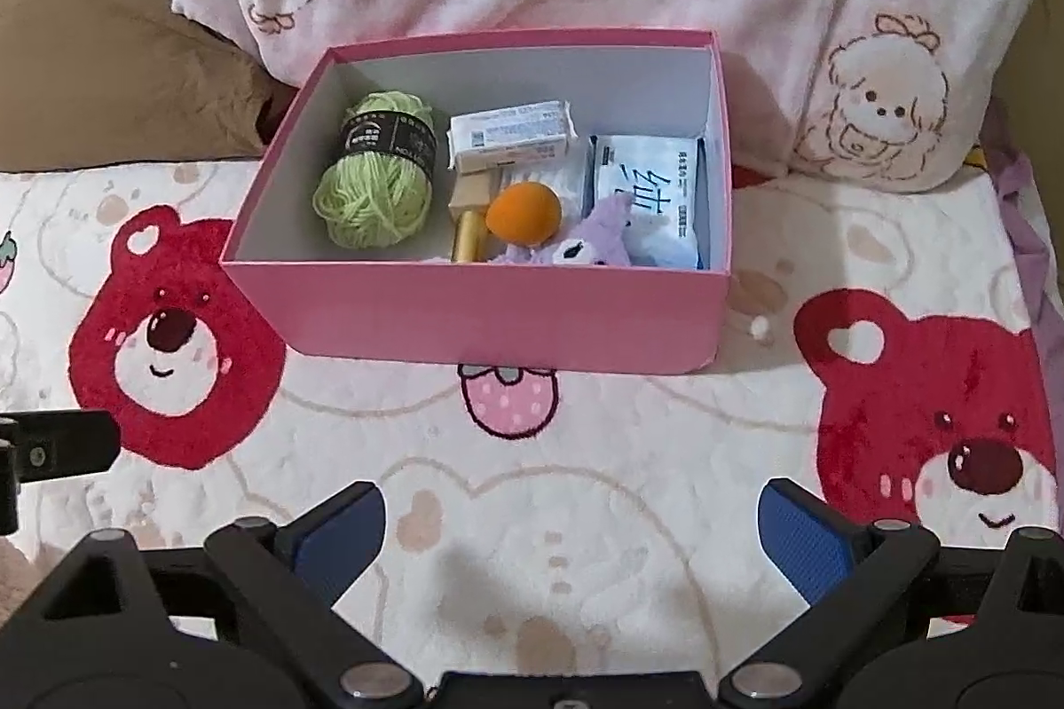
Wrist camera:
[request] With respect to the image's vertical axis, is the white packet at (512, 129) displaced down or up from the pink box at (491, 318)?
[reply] up
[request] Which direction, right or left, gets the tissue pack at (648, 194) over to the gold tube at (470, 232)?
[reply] left
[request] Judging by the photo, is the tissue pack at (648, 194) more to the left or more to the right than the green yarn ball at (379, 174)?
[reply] right
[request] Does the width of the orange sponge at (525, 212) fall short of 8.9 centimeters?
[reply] Yes
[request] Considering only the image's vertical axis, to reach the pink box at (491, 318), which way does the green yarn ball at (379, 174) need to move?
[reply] down
